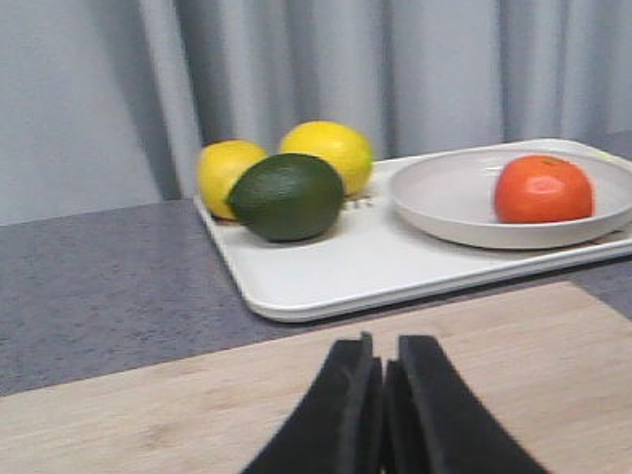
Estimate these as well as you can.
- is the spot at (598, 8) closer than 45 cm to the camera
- No
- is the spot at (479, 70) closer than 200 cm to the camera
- Yes
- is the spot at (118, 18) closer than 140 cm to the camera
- Yes
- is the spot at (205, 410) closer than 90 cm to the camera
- Yes
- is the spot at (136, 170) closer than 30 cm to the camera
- No
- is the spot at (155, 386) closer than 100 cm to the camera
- Yes
